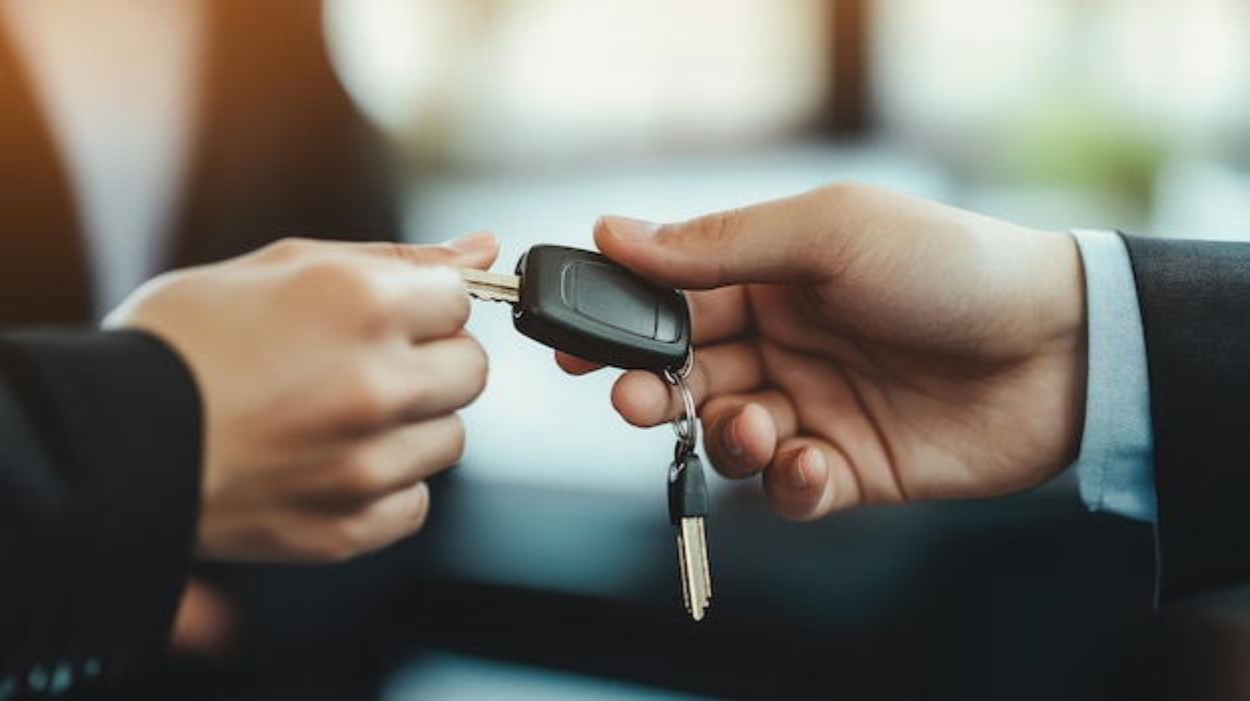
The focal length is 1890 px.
What is the distance between the camera and the silver key at (691, 532)? A rough figure will do.
Roughly 51 centimeters
What would a ruler say the silver key at (691, 532) is, lengthwise? A rough figure will do.
Roughly 4 centimeters
how long is the key ring actually, not in the image
A rough figure will do.
Roughly 3 centimeters
Kindly provide the distance between the key ring at (687, 412) and the silver key at (691, 532). A rough figure will do.
Roughly 4 centimeters
